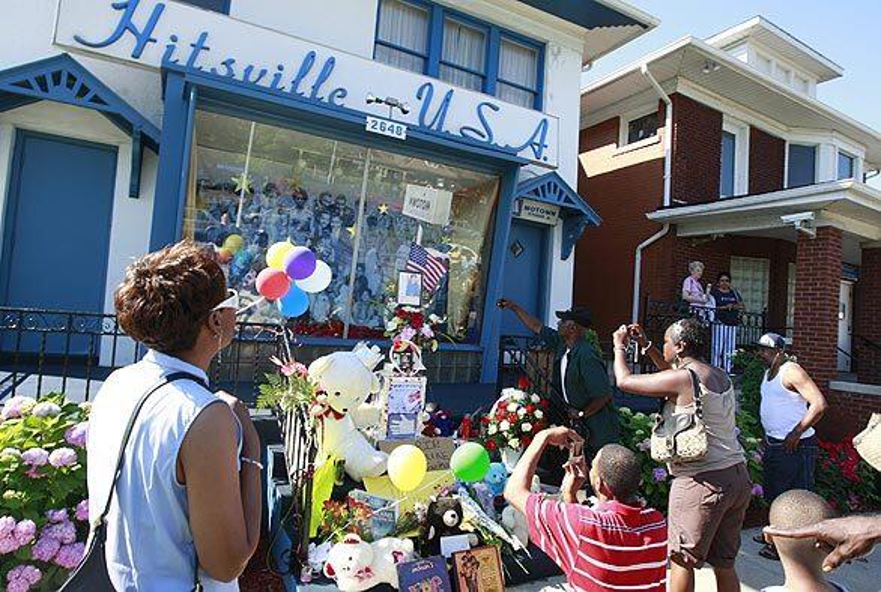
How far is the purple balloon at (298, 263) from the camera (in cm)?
380.3
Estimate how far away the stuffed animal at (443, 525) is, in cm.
363.3
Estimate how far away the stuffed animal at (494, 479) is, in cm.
452.0
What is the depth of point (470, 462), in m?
3.496
